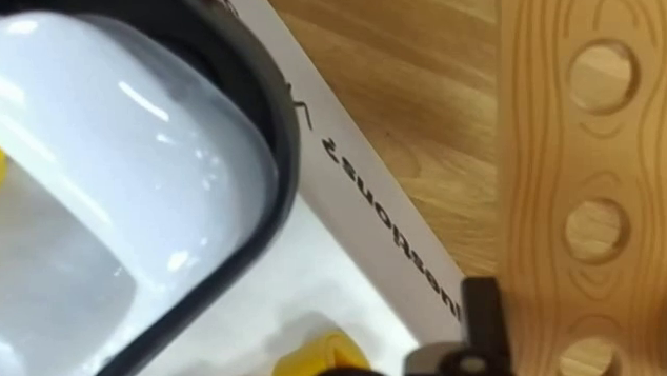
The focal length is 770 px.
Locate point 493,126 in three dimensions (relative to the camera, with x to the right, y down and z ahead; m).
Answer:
(0.067, -0.026, 0.320)

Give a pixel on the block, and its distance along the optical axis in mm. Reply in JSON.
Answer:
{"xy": [604, 138], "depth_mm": 148}

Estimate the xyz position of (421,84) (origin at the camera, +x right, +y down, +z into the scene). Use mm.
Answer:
(36, -42, 316)

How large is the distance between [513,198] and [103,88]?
0.09 m

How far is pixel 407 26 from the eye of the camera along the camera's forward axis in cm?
30.7

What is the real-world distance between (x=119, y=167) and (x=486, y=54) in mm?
182

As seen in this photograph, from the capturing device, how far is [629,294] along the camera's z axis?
15.7 centimetres

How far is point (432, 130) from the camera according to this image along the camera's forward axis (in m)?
0.32

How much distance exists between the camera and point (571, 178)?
0.496ft

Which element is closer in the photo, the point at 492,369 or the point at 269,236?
the point at 492,369

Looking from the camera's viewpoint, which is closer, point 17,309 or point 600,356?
point 600,356

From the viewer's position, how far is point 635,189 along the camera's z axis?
0.493 feet

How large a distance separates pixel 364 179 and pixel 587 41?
15.4 centimetres

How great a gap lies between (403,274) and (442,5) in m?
0.11

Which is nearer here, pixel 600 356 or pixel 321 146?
pixel 600 356

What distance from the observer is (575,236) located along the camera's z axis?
0.517 feet

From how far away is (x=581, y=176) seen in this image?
151 millimetres

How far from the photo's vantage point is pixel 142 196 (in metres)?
0.17
